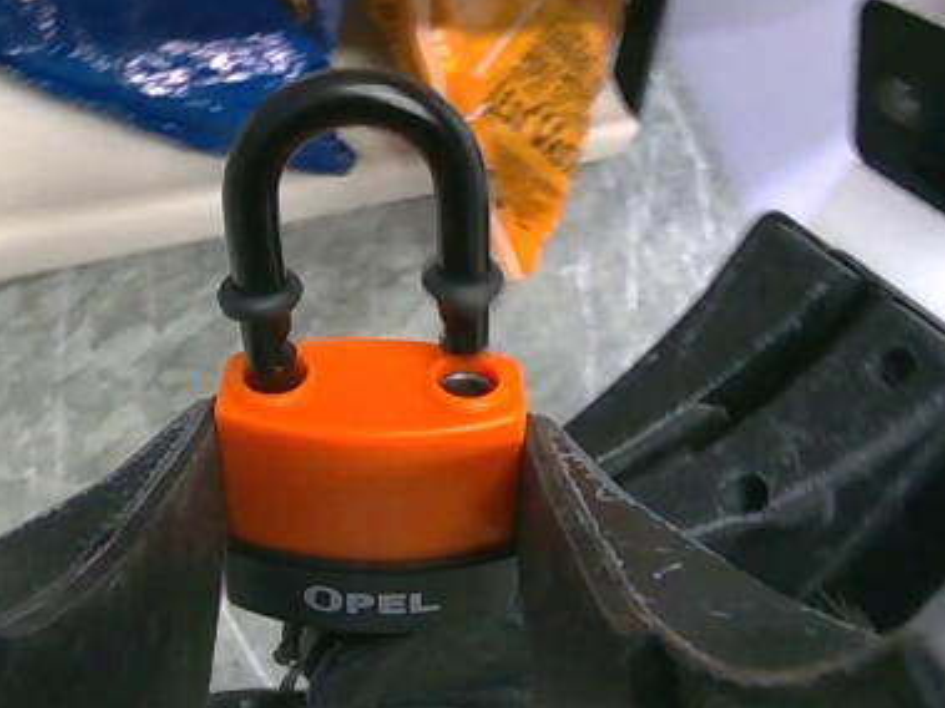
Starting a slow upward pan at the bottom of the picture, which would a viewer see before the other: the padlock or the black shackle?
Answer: the padlock
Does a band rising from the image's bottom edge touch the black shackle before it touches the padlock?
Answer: no
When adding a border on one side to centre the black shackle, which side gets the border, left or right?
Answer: left
